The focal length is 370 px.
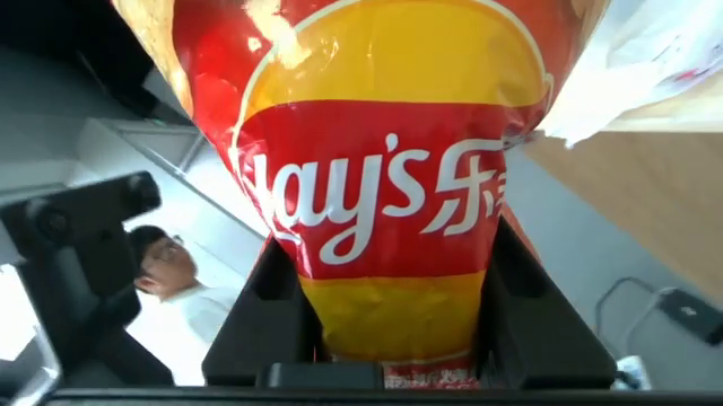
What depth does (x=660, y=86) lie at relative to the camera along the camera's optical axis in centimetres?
32.6

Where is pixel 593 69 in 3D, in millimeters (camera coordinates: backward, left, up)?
(-418, -267, 155)

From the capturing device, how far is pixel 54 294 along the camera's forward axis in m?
0.211

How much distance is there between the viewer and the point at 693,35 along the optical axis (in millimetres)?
281

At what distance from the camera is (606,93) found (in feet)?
1.188

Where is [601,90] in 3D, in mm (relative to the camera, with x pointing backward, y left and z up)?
(-373, -246, 117)

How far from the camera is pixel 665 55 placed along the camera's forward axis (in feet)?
0.983

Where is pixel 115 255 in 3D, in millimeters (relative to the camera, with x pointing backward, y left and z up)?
(-244, 160, -33)

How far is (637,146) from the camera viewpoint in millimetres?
926

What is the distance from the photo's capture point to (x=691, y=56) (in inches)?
11.81

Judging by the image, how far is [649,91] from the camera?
13.00 inches

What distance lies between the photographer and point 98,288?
232 mm

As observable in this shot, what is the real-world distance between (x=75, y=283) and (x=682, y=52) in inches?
18.35
